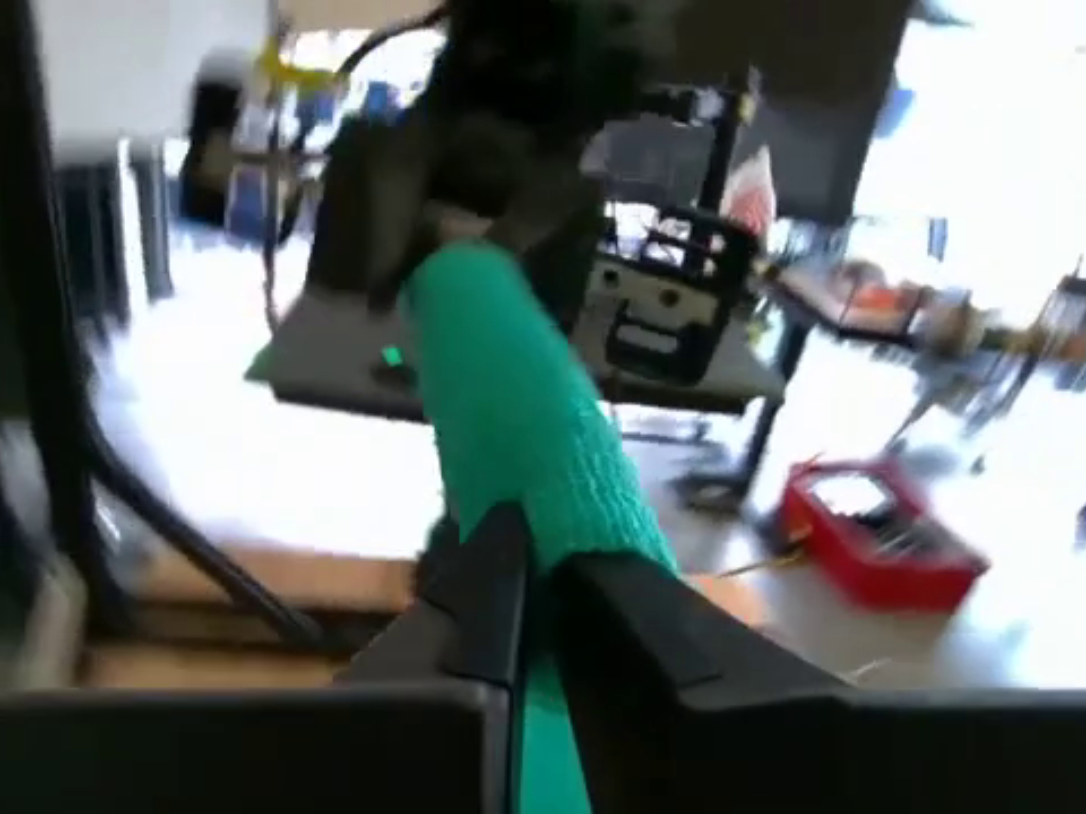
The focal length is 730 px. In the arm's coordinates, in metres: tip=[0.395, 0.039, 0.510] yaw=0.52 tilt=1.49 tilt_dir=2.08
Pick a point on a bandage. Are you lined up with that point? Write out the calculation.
Bandage: at (514, 430)
Spot straight below the gripper: (543, 534)
Offset right in the picture ≈ -0.007 m
Offset up in the picture ≈ 0.006 m
Picture right, in the arm's axes = (cos(yaw), sin(yaw)) = (cos(0.52), sin(0.52)) = (0.868, 0.497)
Picture up, in the arm's axes = (-sin(yaw), cos(yaw)) = (-0.497, 0.868)
Move = offset right × picture right + offset up × picture up = -0.007 × (0.868, 0.497) + 0.006 × (-0.497, 0.868) = (-0.009, 0.002) m
Target = tip + move = (0.395, 0.039) + (-0.009, 0.002) = (0.386, 0.041) m
Length of the move = √((-0.009)² + 0.002²) = 0.009 m
Lined up (within 0.02 m)? 0.009 < 0.02, so yes
